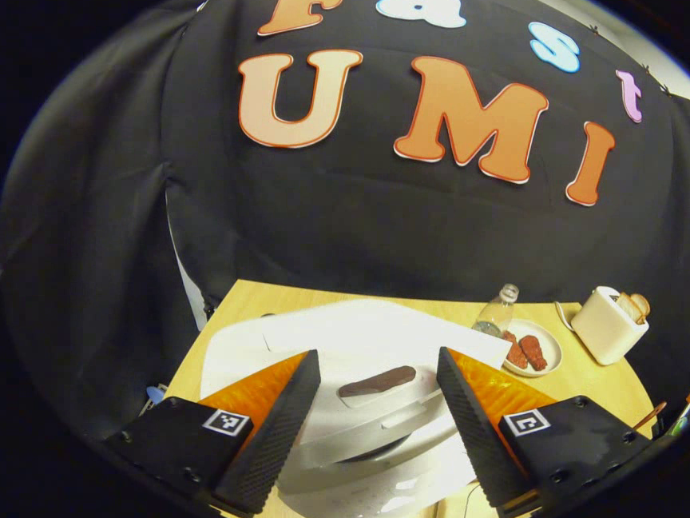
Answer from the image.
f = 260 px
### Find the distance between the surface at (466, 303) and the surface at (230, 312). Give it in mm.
616 mm

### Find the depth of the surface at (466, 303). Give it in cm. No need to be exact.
64 cm

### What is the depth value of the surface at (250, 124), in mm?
530 mm

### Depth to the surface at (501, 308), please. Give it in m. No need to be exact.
0.35 m

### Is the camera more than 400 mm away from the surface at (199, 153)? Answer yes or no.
yes

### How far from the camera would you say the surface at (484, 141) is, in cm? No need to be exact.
47 cm

